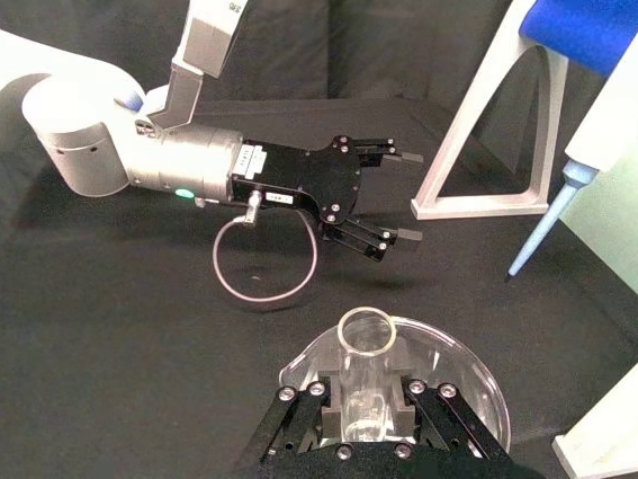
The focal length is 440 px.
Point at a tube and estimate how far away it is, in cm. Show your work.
Pixel: (366, 329)
Endpoints: (340, 374), (391, 374)
Apparent size = 391 - 340 = 51 px
Physical size ≈ 1.6 cm
Distance from the camera = focal length · physical size / apparent size = 440 · 1.6 / 51 = 13.8 cm
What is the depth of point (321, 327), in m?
0.369
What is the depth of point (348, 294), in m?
0.402
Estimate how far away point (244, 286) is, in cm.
39.8
